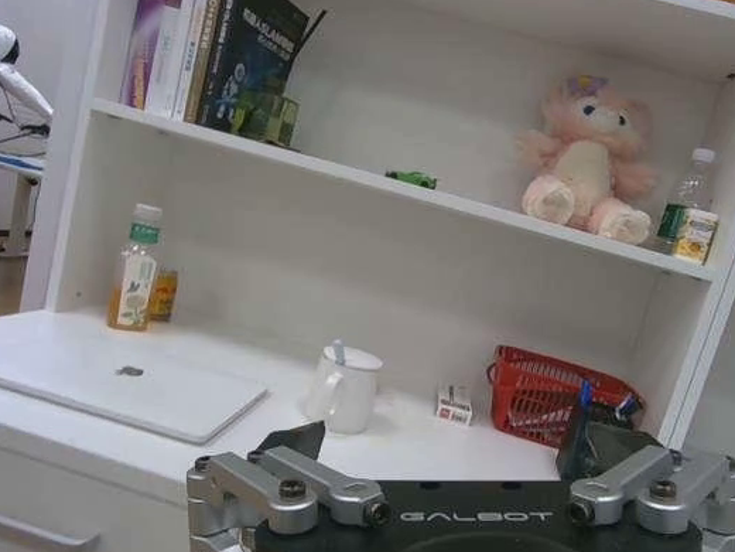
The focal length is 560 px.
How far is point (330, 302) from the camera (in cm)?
108.1
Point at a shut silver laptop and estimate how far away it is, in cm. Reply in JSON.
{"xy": [120, 380], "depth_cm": 67.5}
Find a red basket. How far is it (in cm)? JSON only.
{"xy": [557, 394], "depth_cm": 87.8}
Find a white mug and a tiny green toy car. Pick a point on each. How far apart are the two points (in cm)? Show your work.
White mug: pixel (342, 387), depth ≈ 72.2 cm
Tiny green toy car: pixel (409, 177), depth ≈ 85.8 cm
Gap across the image ≈ 31.5 cm
Depth gap = 85.8 − 72.2 = 13.6 cm
Straight-line distance = √(gap across the image² + depth gap²) = √(31.5² + 13.6²) = 34.3 cm
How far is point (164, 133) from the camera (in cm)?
102.7
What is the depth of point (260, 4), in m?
0.895
